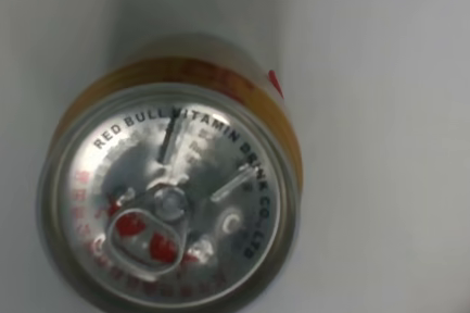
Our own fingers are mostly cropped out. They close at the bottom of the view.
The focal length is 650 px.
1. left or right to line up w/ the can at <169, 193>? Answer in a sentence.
Aligning the TCP with the can at <169, 193> requires a shift to the left.
